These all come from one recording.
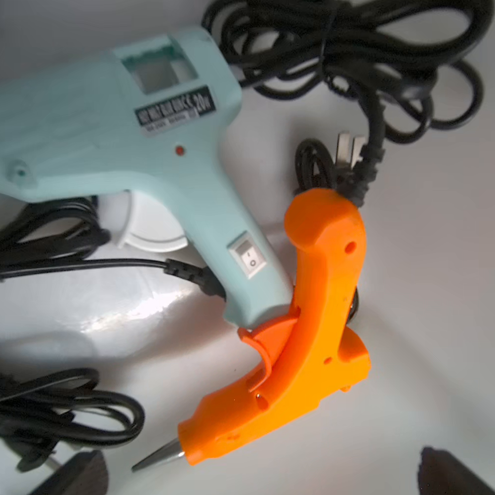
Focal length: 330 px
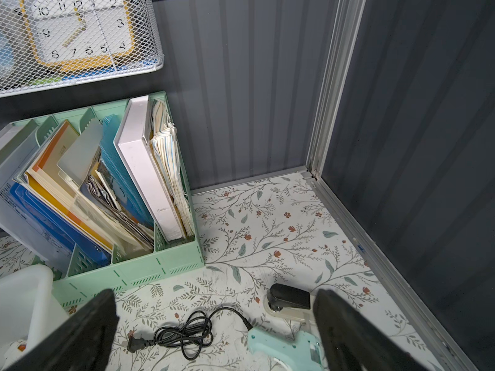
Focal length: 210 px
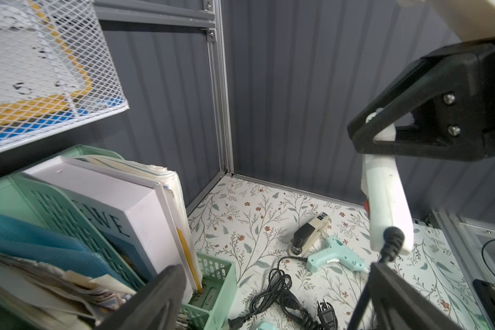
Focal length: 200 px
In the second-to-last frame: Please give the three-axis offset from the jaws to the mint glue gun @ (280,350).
right 9.4 cm, down 27.5 cm, forward 11.7 cm
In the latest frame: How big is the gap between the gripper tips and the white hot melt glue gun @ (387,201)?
about 8.8 cm
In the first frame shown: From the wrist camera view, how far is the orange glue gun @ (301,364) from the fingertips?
about 5.6 cm
